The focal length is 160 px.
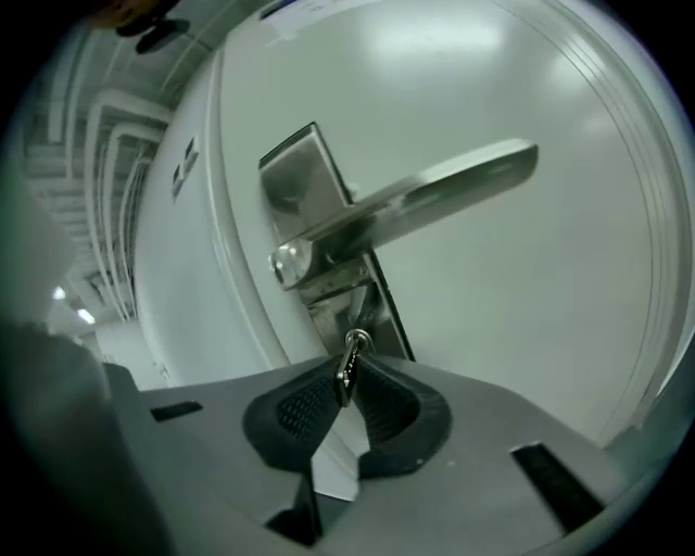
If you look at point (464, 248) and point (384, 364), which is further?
point (464, 248)

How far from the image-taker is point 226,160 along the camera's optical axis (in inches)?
6.85

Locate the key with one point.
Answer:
(348, 357)

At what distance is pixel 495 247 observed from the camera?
3.99 inches

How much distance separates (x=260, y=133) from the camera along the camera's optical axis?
0.152 metres

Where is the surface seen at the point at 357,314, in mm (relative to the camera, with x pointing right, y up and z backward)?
(8, -35, -138)

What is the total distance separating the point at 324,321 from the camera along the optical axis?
0.478ft

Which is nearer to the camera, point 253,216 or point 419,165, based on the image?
point 419,165

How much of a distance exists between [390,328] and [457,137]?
16.8 cm

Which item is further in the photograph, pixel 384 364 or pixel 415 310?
pixel 415 310

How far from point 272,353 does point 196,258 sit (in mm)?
329

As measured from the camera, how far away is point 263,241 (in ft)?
0.536

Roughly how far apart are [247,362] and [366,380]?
34.2 cm

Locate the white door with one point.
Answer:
(521,327)

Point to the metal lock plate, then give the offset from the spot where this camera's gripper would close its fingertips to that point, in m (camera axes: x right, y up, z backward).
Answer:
(306, 184), offset (-0.029, 0.131, -0.024)

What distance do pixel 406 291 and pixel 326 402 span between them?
99mm

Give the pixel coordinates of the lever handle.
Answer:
[434, 201]

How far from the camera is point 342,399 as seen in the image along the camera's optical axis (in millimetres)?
97

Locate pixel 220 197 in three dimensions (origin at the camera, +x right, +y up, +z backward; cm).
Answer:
(-22.7, 13.6, -23.3)

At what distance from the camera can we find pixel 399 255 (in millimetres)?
125

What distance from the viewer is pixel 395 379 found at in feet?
0.229
